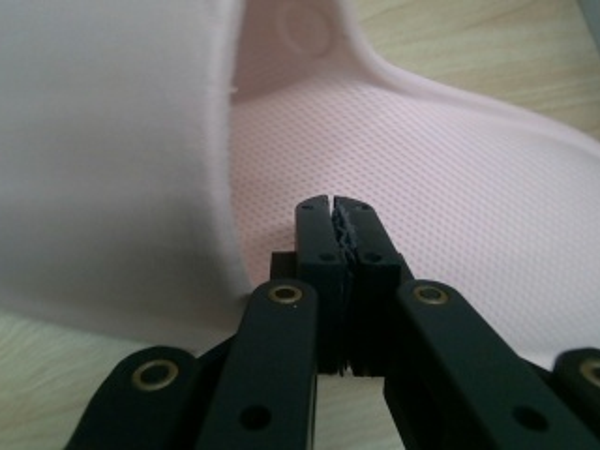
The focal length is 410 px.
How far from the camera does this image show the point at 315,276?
82mm

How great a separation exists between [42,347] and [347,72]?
132 mm

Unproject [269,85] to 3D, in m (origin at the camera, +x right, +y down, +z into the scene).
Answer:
(-0.011, -0.048, 0.139)

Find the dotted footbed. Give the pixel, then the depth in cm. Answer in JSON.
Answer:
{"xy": [475, 188], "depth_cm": 14.7}

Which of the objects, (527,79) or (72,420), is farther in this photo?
(527,79)

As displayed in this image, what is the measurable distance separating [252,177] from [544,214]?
0.107 m

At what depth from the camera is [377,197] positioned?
13.9 cm

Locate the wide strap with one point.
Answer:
(72, 141)

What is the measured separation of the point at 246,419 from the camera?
0.051 m

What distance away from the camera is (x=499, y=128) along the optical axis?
158 millimetres

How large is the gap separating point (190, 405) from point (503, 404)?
0.133 ft

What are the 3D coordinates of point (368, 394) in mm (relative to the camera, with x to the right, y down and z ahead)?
(22, 54, 131)

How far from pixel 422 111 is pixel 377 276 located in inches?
3.60

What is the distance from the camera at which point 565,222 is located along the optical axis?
0.152 metres

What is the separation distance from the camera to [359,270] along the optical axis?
0.083 m

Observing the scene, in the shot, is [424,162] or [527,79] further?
[527,79]

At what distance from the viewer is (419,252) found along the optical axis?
0.137 meters

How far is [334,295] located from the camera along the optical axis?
3.21 inches

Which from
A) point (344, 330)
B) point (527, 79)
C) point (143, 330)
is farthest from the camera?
point (527, 79)
